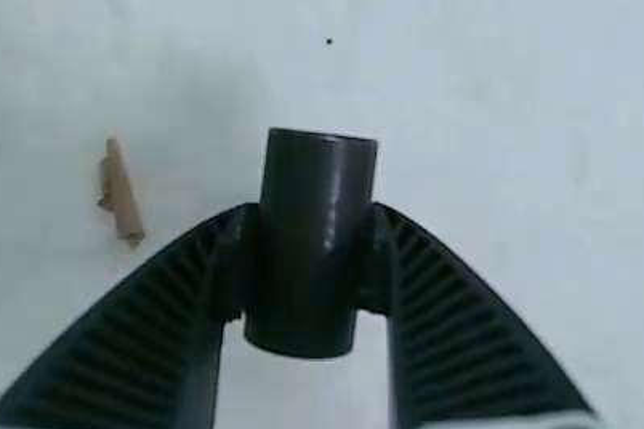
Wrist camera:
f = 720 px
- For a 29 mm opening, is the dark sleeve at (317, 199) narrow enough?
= Yes.
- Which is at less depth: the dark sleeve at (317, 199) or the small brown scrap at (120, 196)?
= dark sleeve
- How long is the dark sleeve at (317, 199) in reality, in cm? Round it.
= 4
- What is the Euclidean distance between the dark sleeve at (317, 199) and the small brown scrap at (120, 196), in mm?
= 51
